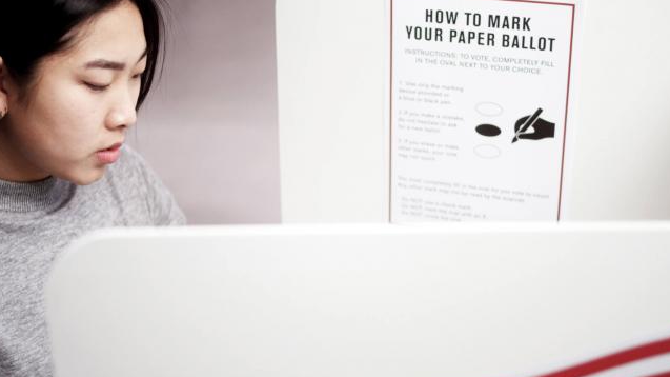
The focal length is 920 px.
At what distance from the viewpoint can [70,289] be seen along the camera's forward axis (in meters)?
0.64

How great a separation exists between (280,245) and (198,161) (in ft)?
8.05

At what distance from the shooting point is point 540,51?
3.44 ft

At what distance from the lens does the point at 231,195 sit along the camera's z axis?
2.85m

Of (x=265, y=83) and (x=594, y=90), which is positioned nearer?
(x=594, y=90)

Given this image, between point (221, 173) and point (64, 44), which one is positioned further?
point (221, 173)

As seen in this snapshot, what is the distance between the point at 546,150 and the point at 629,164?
0.10 metres

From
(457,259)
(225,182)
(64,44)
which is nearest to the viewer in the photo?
(457,259)

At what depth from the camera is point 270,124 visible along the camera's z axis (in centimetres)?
326

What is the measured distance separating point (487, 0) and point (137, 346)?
58 cm

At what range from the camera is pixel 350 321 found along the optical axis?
0.67m

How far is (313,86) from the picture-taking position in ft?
3.77

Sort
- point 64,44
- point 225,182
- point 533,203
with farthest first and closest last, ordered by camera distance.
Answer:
point 225,182, point 533,203, point 64,44

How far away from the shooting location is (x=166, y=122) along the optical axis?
329cm

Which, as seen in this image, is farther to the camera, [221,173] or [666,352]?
[221,173]

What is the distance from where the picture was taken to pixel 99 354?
2.18 feet

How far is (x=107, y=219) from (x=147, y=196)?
12cm

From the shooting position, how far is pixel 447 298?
668 millimetres

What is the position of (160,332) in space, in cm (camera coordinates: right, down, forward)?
(-13, 11, 66)

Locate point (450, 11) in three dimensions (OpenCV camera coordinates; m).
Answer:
(0.13, -0.20, 1.05)

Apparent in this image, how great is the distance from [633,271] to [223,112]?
9.17 feet

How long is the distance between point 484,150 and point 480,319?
0.46m

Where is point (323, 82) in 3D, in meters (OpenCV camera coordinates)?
(-0.01, -0.13, 1.15)
